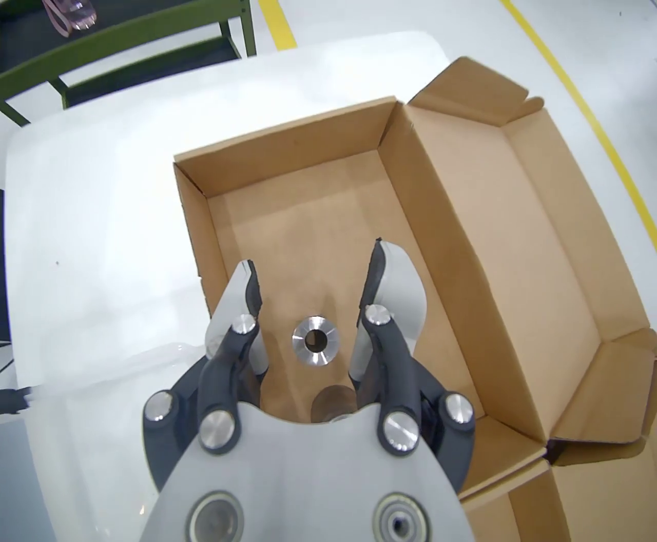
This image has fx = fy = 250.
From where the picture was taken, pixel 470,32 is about 1.16 m away.
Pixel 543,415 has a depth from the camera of 0.17 m.
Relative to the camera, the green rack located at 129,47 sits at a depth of 0.52 m.
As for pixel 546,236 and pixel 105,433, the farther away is pixel 546,236.
